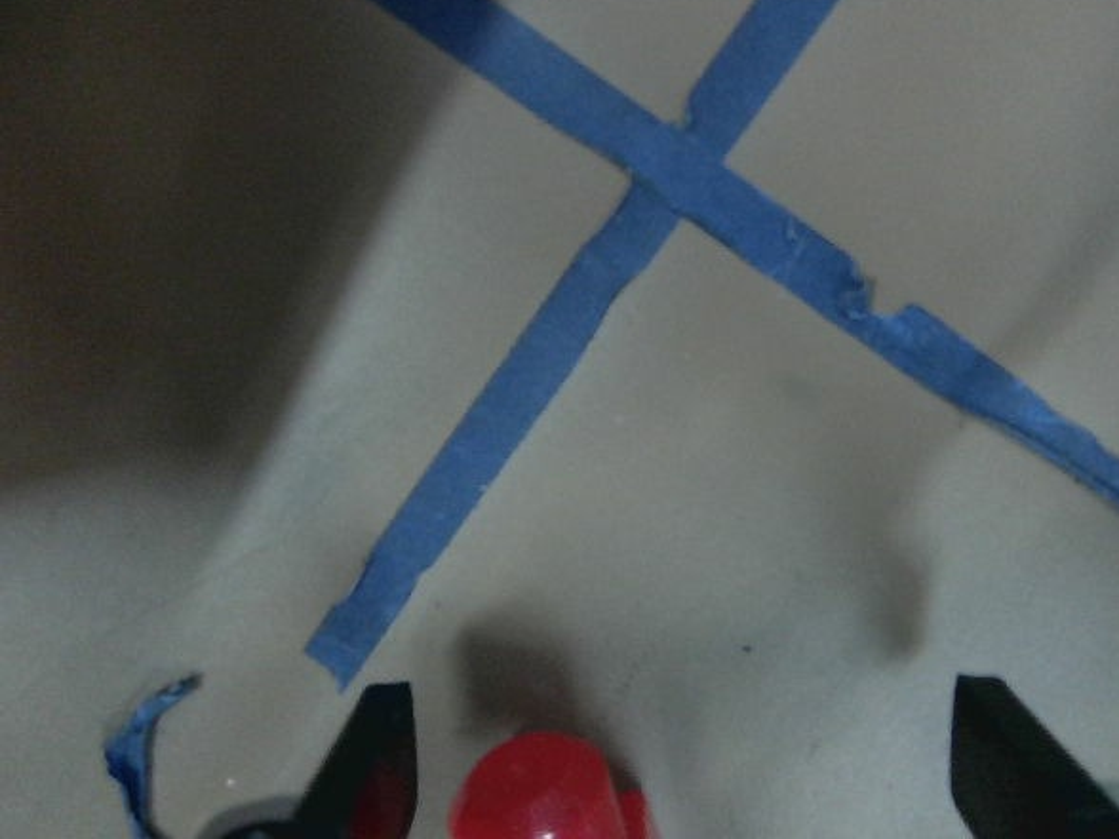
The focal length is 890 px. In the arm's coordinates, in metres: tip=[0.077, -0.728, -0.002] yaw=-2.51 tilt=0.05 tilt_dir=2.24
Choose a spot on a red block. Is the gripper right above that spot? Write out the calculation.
Red block: at (554, 788)
Spot straight below the gripper: (678, 700)
Gap right in the image ~ -0.021 m
Gap up in the image ~ -0.001 m
Image right, in the arm's axes = (cos(yaw), sin(yaw)) = (cos(-2.51), sin(-2.51)) = (-0.807, -0.590)
Image up, in the arm's axes = (-sin(yaw), cos(yaw)) = (0.590, -0.807)
Move = gap right * image right + gap up * image up = -0.021 * (-0.807, -0.590) + (-0.001) * (0.590, -0.807) = (0.016, 0.013) m
Goal = tip + move = (0.077, -0.728) + (0.016, 0.013) = (0.093, -0.715) m
Distance to move = sqrt(0.016**2 + 0.013**2) = 0.021 m
Lined up (within 0.02 m)? 0.021 >= 0.02, so no
